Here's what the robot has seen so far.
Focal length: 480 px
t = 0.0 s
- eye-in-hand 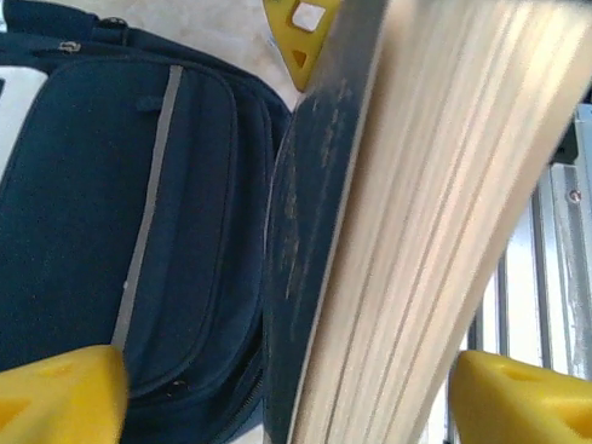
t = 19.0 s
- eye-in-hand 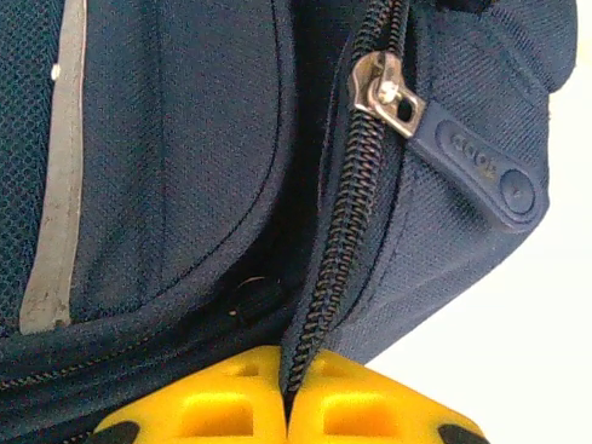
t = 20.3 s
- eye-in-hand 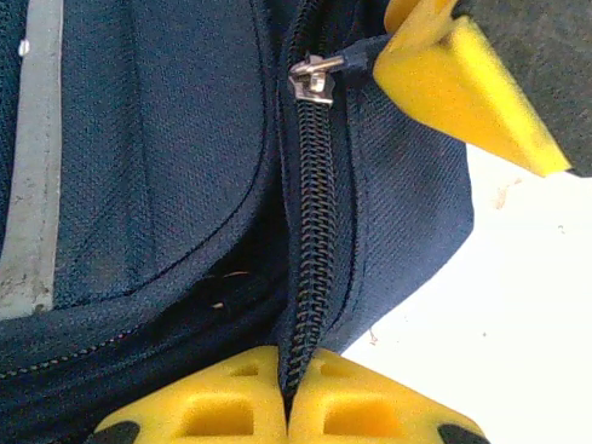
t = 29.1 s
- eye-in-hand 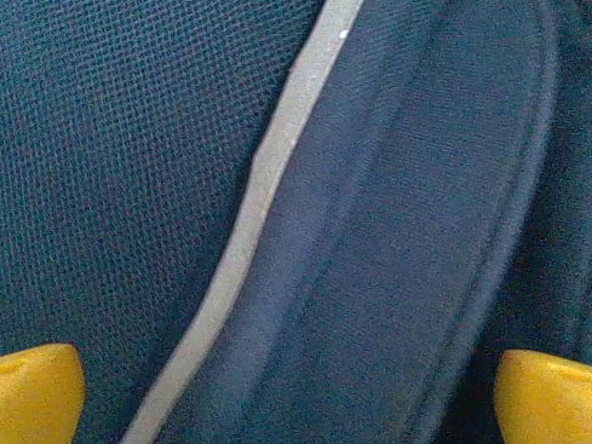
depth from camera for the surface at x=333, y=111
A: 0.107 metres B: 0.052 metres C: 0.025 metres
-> A
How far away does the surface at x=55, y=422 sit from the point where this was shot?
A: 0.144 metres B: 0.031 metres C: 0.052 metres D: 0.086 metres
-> D
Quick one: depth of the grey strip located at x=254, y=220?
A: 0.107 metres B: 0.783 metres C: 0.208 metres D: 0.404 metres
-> A
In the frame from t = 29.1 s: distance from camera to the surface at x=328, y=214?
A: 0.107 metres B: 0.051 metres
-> A
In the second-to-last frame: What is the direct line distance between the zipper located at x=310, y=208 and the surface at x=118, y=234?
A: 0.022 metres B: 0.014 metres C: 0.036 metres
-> C
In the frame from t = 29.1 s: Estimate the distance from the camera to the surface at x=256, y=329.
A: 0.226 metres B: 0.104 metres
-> B
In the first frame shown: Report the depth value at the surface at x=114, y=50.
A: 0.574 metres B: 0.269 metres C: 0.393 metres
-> C
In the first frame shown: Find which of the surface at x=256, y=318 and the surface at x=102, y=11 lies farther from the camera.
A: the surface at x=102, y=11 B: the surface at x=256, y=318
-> A
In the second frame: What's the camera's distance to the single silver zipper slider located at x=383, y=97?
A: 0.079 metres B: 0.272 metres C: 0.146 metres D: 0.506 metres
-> A
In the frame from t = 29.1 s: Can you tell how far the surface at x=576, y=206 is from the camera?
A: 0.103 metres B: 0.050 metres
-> A
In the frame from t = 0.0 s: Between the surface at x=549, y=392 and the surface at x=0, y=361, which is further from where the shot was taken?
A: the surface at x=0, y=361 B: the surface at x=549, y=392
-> A
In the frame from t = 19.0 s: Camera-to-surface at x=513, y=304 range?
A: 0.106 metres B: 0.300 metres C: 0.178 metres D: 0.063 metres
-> C
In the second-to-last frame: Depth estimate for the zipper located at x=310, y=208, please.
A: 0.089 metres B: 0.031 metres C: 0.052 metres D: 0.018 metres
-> A
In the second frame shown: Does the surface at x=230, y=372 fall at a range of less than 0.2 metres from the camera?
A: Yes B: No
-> A
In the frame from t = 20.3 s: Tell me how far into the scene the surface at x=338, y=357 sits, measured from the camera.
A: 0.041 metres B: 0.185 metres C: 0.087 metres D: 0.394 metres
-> C
